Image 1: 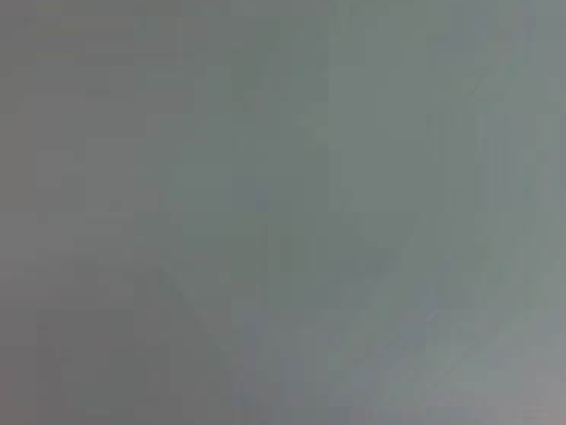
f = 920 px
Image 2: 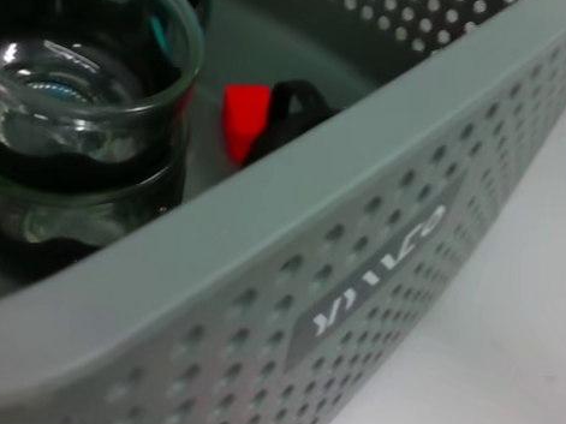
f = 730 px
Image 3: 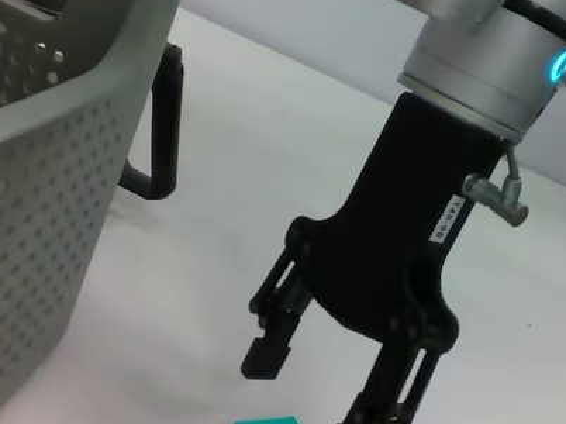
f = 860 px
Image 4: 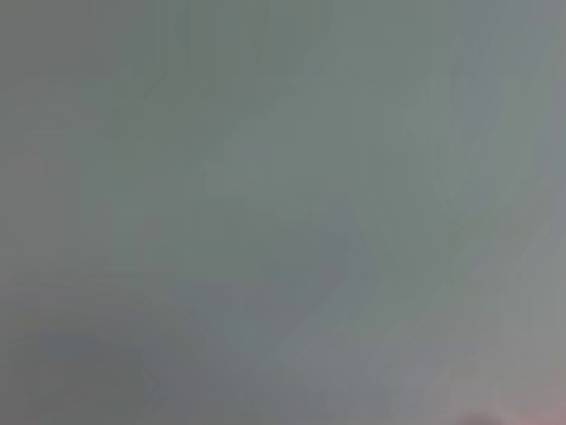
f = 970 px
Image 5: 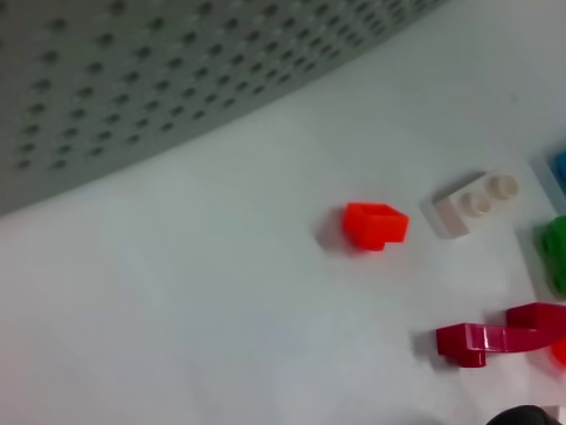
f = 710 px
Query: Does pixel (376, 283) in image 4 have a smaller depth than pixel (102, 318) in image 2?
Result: no
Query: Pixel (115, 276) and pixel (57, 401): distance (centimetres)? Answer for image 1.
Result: 3.0 cm
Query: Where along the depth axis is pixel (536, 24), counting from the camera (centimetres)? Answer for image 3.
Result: 28.5 cm
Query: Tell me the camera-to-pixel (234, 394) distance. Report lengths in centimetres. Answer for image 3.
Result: 41.6 cm
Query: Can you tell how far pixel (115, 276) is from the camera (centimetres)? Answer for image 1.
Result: 20.9 cm
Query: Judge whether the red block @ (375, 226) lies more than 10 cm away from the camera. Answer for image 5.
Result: yes
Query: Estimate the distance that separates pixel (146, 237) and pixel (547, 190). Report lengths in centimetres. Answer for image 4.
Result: 8.6 cm
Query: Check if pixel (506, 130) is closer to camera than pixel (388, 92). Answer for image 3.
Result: yes
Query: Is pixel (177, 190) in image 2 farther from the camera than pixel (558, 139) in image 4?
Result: yes
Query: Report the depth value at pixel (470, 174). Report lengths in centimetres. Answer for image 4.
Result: 20.8 cm
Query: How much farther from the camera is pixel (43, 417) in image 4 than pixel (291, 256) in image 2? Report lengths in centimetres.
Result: 10.4 cm
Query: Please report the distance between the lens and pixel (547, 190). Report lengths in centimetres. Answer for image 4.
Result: 20.6 cm
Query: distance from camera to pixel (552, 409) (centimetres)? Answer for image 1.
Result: 19.4 cm
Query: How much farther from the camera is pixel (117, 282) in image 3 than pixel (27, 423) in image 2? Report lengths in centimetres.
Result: 38.2 cm
